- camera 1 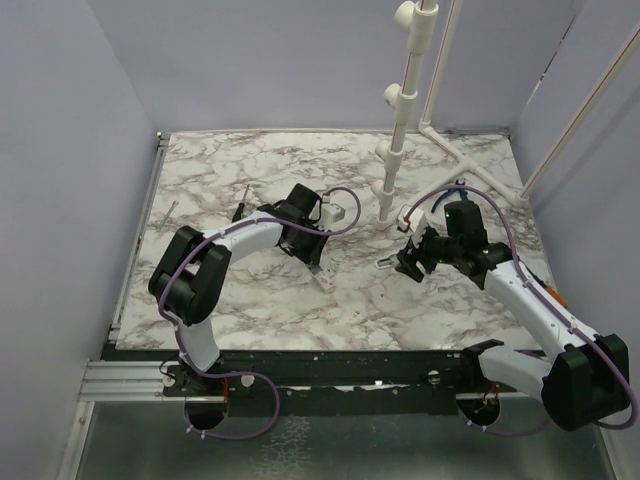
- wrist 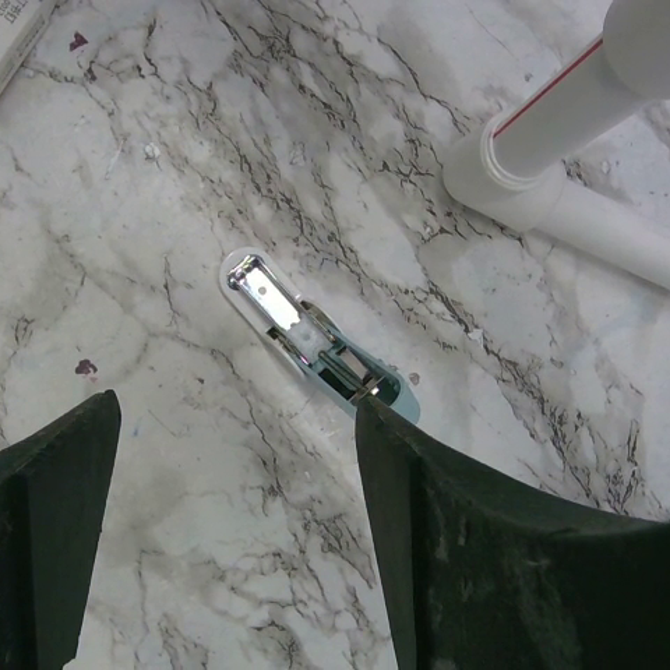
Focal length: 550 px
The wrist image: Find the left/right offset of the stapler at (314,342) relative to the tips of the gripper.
0.032 m right
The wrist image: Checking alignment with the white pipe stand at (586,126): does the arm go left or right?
right
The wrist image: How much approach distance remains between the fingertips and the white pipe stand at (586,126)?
0.081 m
